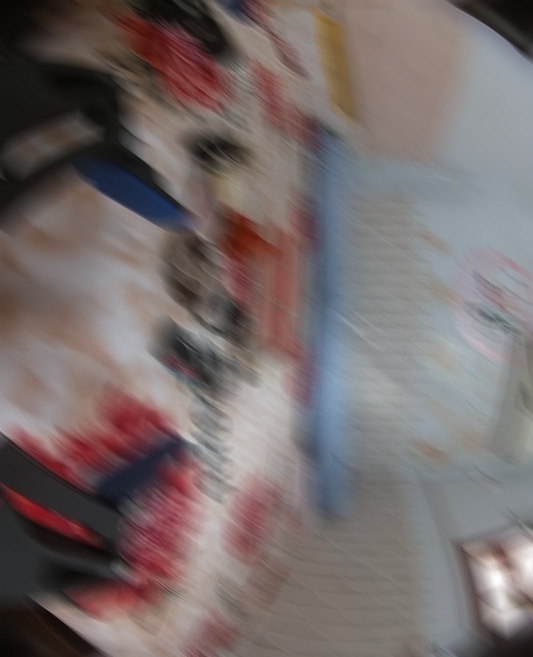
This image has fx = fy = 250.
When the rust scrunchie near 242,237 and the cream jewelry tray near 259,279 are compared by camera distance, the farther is the cream jewelry tray.
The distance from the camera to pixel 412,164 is 1174 mm.
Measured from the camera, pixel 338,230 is 1077 mm away.
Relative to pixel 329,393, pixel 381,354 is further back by 310 mm.
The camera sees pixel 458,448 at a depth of 1166 mm.
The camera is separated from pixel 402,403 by 1319 mm.
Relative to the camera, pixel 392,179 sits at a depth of 1285 mm.
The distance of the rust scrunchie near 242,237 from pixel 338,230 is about 908 mm.
